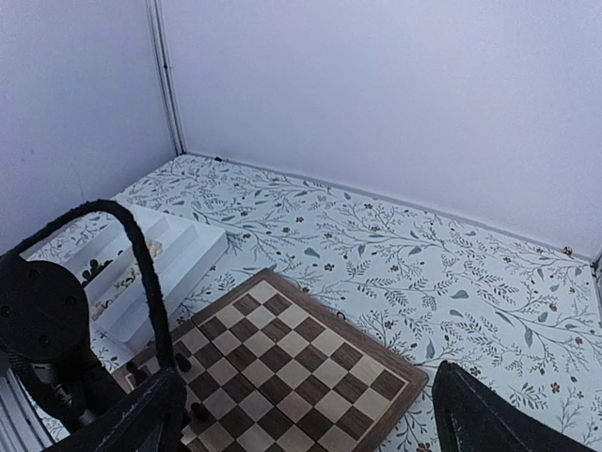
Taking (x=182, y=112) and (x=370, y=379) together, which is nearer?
(x=370, y=379)

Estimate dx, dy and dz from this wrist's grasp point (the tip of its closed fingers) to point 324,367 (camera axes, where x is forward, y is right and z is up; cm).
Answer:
(25.6, 2.4, -11.6)

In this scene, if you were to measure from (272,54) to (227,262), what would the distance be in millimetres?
458

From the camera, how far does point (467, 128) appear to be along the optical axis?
52.5 cm

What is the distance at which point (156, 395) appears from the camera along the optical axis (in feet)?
0.250

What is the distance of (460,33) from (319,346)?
54.1cm

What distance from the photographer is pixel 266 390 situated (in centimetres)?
32.7

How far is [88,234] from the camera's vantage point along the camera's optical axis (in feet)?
2.042

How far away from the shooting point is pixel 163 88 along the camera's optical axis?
0.847 meters

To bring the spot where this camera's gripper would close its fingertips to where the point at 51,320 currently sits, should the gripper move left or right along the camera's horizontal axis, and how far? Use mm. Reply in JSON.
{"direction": "left", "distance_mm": 128}

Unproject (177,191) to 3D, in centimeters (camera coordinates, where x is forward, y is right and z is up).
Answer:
(74.4, -30.7, 7.8)

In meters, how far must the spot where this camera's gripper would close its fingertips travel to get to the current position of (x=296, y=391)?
0.269

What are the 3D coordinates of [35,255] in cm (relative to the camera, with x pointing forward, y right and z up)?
(56.7, -62.4, -7.5)

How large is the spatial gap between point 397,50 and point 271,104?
32.4 centimetres

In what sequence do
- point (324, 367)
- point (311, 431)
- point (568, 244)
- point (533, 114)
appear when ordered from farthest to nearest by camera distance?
point (568, 244) > point (533, 114) > point (324, 367) > point (311, 431)

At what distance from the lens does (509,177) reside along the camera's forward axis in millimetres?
526

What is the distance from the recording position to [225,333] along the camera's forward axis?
1.285 ft

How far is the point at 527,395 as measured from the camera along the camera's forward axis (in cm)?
30.1

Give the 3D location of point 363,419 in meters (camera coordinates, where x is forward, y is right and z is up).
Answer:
(0.292, 0.065, -0.207)

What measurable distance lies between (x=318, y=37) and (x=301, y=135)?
0.231 meters

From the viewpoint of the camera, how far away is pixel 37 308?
0.396 ft

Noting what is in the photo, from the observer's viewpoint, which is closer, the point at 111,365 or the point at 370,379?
the point at 370,379

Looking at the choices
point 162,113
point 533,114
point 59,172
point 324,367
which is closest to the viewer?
point 324,367

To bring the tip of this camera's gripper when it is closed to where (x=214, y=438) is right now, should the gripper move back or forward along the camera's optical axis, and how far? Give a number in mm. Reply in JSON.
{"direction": "forward", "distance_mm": 186}

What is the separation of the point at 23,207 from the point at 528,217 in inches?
44.74

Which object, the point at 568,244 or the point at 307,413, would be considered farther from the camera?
the point at 568,244

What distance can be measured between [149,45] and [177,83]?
0.483ft
